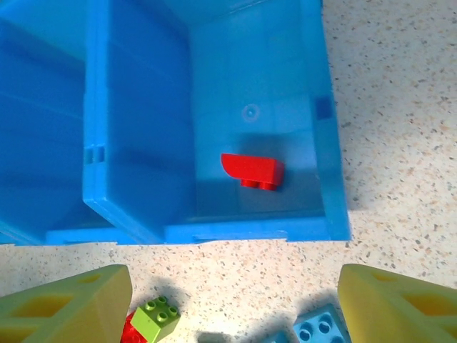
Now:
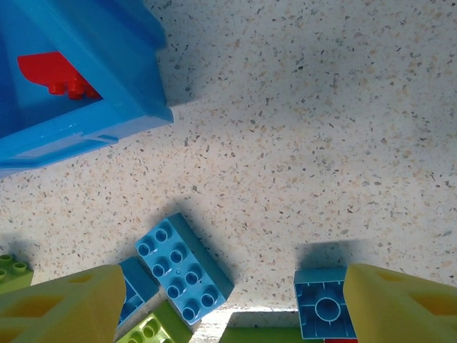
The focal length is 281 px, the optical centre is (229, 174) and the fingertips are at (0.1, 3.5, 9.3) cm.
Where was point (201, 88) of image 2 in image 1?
[369, 201]
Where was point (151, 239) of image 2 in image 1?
[310, 326]
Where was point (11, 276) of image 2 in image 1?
[168, 318]
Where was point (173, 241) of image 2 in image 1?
[332, 334]
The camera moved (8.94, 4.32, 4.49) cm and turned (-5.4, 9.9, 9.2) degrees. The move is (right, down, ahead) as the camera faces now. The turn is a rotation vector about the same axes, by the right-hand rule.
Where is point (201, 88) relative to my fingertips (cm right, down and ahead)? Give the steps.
In image 1: (369, 201)
Lens distortion: small
Without the rotation = (369, 201) rotated by (5.4, -9.9, -9.2) degrees = (313, 156)
Parallax in x = 313 − 201 = 112 px
Pixels from centre = 313 − 229 = 84 px
Depth = (focal length × move right − pixels from centre × move ahead) ÷ parallax = (281 × 8.94 − 84 × 4.49) ÷ 112 = (2512.14 − 377.16) ÷ 112 = 2134.98 ÷ 112 = 19.1 cm
Right of the camera = (x − centre x) × depth ÷ focal length = (201 − 229) × 19.1 ÷ 281 = -1.9 cm
Down from the camera = (y − centre y) × depth ÷ focal length = (88 − 174) × 19.1 ÷ 281 = -5.8 cm
Offset = (right, down, depth) − fingertips = (-1.9, -5.8, 19.1) − (0.1, 3.5, 9.3) = (-2.0, -9.3, 9.8) cm
Between the fingers? no
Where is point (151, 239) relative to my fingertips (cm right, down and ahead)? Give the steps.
In image 1: (310, 326)
Lens distortion: small
Without the rotation = (310, 326) rotated by (5.4, -9.9, -9.2) degrees = (276, 279)
Parallax in x = 276 − 151 = 125 px
Pixels from centre = 276 − 229 = 47 px
Depth = (focal length × move right − pixels from centre × move ahead) ÷ parallax = (281 × 8.94 − 47 × 4.49) ÷ 125 = (2512.14 − 211.03) ÷ 125 = 2301.11 ÷ 125 = 18.4 cm
Right of the camera = (x − centre x) × depth ÷ focal length = (151 − 229) × 18.4 ÷ 281 = -5.1 cm
Down from the camera = (y − centre y) × depth ÷ focal length = (239 − 174) × 18.4 ÷ 281 = 4.3 cm
Offset = (right, down, depth) − fingertips = (-5.1, 4.3, 18.4) − (0.1, 3.5, 9.3) = (-5.2, 0.8, 9.1) cm
Between the fingers? no
